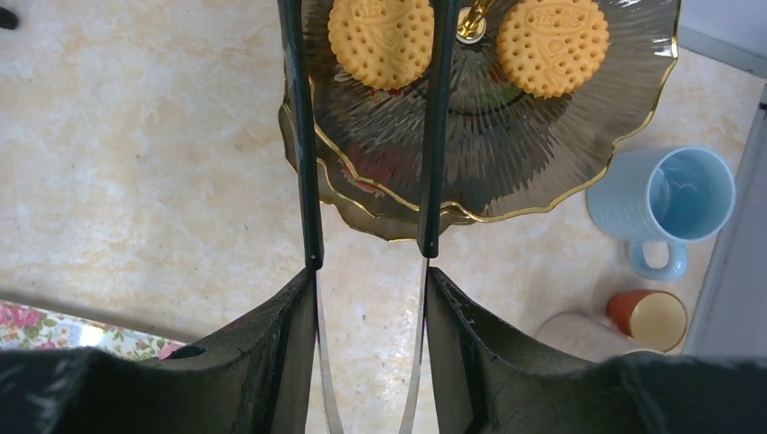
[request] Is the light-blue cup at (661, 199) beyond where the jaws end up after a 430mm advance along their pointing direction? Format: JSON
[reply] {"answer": false}
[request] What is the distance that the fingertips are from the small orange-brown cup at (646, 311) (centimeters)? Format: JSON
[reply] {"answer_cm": 37.5}
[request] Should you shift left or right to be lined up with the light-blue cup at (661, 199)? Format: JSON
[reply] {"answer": "right"}
